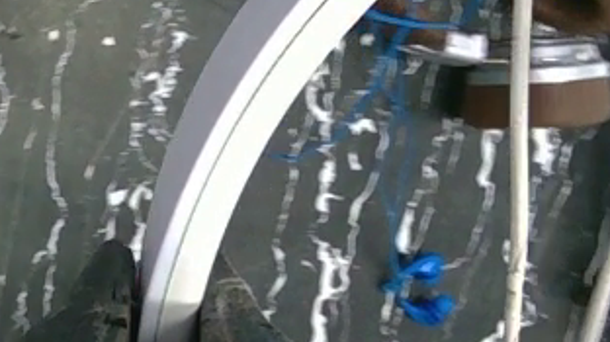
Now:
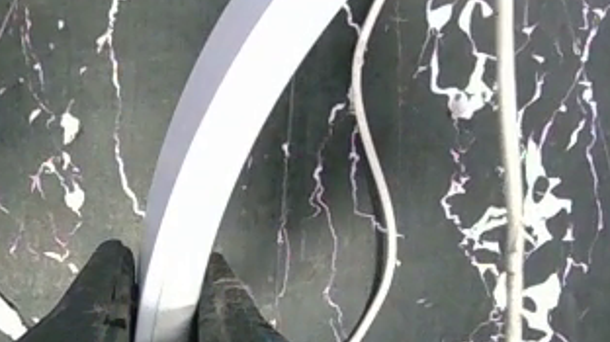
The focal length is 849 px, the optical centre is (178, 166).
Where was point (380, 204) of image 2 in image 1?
hidden
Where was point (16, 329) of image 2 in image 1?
out of view
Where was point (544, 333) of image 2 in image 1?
out of view
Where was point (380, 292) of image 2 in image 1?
out of view
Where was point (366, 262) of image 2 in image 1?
out of view
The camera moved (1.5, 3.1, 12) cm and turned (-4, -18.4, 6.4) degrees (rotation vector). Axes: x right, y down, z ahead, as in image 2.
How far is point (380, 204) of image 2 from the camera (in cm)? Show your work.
In image 1: hidden, so can't triangulate
Estimated depth ≈ 28.5 cm
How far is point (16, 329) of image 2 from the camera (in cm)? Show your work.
In image 1: out of view, so can't triangulate
Estimated depth ≈ 26.5 cm
